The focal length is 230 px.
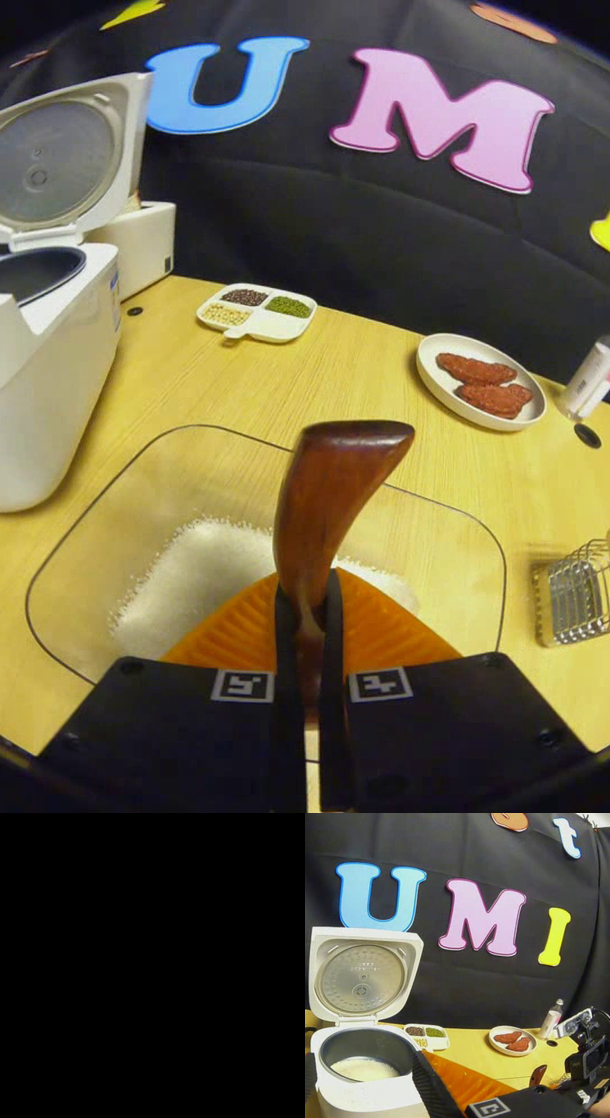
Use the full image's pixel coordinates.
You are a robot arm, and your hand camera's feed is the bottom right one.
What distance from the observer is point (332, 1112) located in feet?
0.763

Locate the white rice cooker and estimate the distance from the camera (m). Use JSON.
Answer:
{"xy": [368, 1107], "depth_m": 0.247}

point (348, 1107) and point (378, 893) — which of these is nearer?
point (348, 1107)

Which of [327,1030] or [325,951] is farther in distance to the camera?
[327,1030]

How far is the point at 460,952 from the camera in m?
0.893

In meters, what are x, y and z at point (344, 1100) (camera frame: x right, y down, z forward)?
(-0.135, 0.228, 0.242)

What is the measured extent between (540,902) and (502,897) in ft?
0.657

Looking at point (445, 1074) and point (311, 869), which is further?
point (311, 869)

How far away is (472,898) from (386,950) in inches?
20.58

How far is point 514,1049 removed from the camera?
755mm

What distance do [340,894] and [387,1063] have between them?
2.121 feet

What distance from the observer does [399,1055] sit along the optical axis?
0.485m

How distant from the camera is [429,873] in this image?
772 millimetres

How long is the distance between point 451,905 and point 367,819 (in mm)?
491

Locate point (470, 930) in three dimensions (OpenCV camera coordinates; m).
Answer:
(0.054, -0.152, 0.879)

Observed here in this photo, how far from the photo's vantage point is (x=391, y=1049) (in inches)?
19.50

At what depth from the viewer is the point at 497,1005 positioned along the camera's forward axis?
0.988 meters

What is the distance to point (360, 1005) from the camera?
48.3cm
